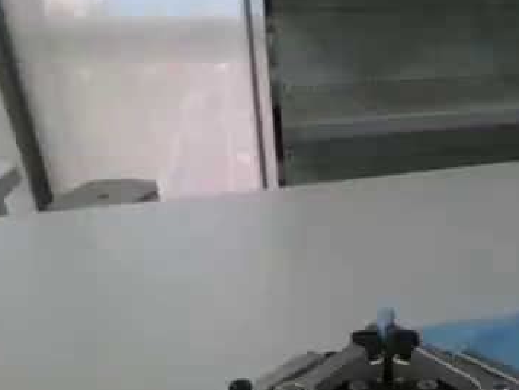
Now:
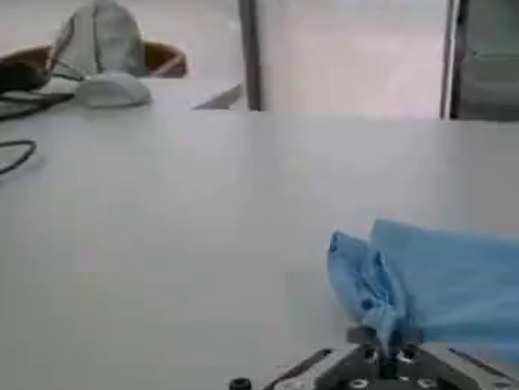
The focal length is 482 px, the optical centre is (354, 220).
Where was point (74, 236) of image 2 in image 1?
out of view
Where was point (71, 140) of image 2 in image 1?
out of view
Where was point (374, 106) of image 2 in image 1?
[184, 151]
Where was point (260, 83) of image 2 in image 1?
[37, 142]
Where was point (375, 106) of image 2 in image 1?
[185, 151]
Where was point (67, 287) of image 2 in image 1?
out of view
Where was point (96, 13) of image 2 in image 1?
out of view
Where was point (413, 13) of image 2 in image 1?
[209, 50]
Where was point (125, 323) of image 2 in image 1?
out of view
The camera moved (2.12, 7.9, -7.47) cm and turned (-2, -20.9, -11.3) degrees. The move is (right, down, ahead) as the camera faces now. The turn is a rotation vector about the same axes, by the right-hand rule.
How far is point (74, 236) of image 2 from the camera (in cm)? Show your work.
Match in image 1: out of view, so can't triangulate
Depth ≈ 29.1 cm
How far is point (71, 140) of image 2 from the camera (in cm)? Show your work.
Match in image 1: out of view, so can't triangulate
Depth ≈ 44.4 cm
